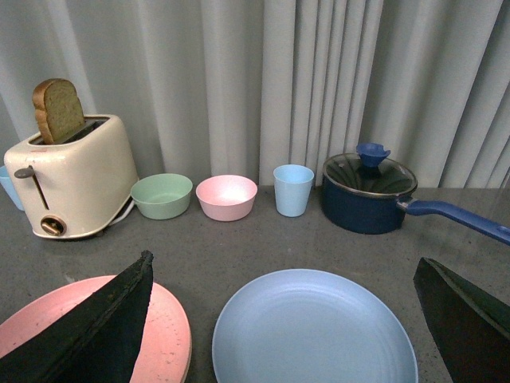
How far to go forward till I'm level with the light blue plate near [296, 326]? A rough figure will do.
About 7 inches.
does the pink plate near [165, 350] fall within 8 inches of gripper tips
No
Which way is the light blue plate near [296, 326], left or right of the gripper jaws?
Right!
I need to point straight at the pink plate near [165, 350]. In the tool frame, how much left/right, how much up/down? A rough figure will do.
Left: 4 inches and down: 10 inches.
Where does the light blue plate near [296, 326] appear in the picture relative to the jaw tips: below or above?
Below.
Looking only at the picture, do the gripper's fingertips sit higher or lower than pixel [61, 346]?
Higher.
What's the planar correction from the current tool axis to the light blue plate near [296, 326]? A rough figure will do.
Right: 2 inches and down: 11 inches.
